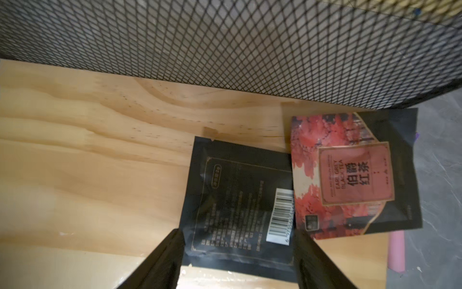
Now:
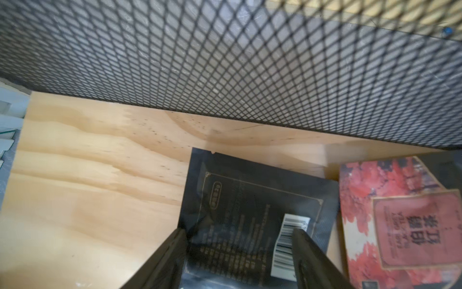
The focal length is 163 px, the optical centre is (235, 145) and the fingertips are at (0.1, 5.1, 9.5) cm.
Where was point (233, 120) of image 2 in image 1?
[198, 85]
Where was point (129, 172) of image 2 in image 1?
[102, 134]
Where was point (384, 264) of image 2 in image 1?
[324, 201]
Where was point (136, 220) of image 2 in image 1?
[114, 176]
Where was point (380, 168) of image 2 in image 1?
[325, 121]
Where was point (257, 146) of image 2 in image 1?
[220, 109]
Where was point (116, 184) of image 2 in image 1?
[91, 145]
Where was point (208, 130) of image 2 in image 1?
[175, 95]
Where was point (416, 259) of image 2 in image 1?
[349, 197]
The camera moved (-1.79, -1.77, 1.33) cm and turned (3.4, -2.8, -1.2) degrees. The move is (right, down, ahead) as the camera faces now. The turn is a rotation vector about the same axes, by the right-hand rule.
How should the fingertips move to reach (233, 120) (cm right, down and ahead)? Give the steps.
Match in image 1: (198, 85)
Lens distortion: small
With the camera's turn undone = (198, 85) rotated by (-3.4, 2.8, 1.2) degrees = (208, 96)
Shift in x = 208 - 233 = -25 px
Pixels from centre = 208 - 235 = -27 px
Depth = (focal length · move right - pixels from centre · move ahead) / shift = (163 · (-1.79) - (-27) · 1.33) / (-25) = (-291.77 - (-35.91)) / (-25) = -255.86 / (-25) = 10.2 cm
Right of the camera = (x - centre x) · depth / focal length = (233 - 235) · 10.2 / 163 = -0.1 cm
Down from the camera = (y - centre y) · depth / focal length = (120 - 145) · 10.2 / 163 = -1.6 cm
Offset = (right, down, depth) - fingertips = (-0.1, -1.6, 10.2) - (0.1, 5.1, 9.5) = (-0.2, -6.7, 0.7) cm
Between the fingers? no
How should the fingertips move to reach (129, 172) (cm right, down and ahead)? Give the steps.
Match in image 1: (102, 134)
Lens distortion: small, but non-square pixels can throw off triangulation
Depth by eye ≈ 10.1 cm
Right of the camera = (x - centre x) · depth / focal length = (129 - 235) · 10.1 / 163 = -6.6 cm
Down from the camera = (y - centre y) · depth / focal length = (172 - 145) · 10.1 / 163 = 1.7 cm
Offset = (right, down, depth) - fingertips = (-6.6, 1.7, 10.1) - (0.1, 5.1, 9.5) = (-6.7, -3.4, 0.6) cm
Between the fingers? no
